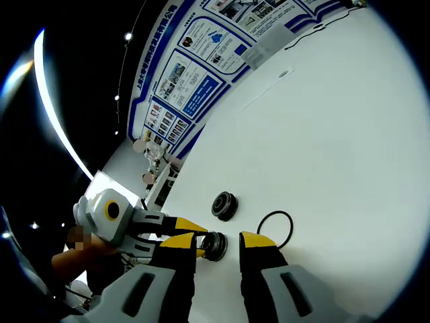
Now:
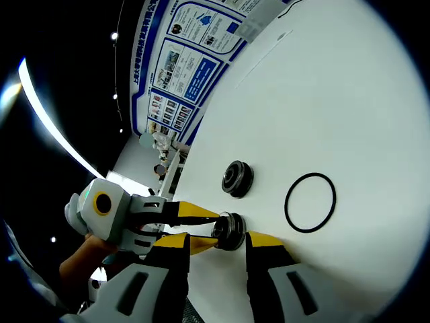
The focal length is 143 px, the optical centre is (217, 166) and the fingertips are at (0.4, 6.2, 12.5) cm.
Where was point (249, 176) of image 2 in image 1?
[234, 205]
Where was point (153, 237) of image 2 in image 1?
[152, 244]
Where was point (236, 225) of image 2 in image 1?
[220, 242]
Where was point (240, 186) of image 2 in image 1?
[227, 212]
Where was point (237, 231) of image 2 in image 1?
[220, 247]
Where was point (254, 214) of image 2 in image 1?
[235, 234]
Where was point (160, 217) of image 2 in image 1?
[159, 228]
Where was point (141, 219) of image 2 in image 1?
[142, 227]
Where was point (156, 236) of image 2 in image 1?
[155, 243]
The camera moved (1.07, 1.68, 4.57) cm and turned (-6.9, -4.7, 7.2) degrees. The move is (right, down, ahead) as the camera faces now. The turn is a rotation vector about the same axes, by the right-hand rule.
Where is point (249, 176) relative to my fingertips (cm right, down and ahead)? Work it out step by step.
Match in image 1: (234, 205)
Lens distortion: small
Without the rotation = (234, 205) rotated by (6.9, 4.7, -7.2) degrees = (249, 184)
Disparity in y = 184 - 176 = 8 px, too small to triangulate
Depth: about 15.7 cm
Right of the camera = (x - centre x) * depth / focal length = (249 - 217) * 15.7 / 143 = 3.5 cm
Down from the camera = (y - centre y) * depth / focal length = (176 - 166) * 15.7 / 143 = 1.1 cm
From the fingertips = (right, down, depth) - fingertips = (3.5, 1.1, 15.7) - (0.4, 6.2, 12.5) = (3.1, -5.1, 3.2) cm
If I closed now, would that point be between the fingertips? no
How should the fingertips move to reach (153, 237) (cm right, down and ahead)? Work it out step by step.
Match in image 1: (152, 244)
Lens distortion: large, but it mostly cancels out here
Without the rotation = (152, 244) rotated by (6.9, 4.7, -7.2) degrees = (177, 227)
Disparity in x = 177 - 153 = 24 px
Pixels from centre = 177 - 217 = -40 px
Depth = (focal length * move right - pixels from centre * move ahead) / disparity = (143 * 1.07 - (-40) * 4.57) / 24 = (153.01 - (-182.8)) / 24 = 335.81 / 24 = 14.0 cm
Right of the camera: about -7.5 cm
Down from the camera: about 8.3 cm
From the fingertips = (right, down, depth) - fingertips = (-7.5, 8.3, 14.0) - (0.4, 6.2, 12.5) = (-7.9, 2.1, 1.5) cm
If I closed now, would that point be between the fingertips? no
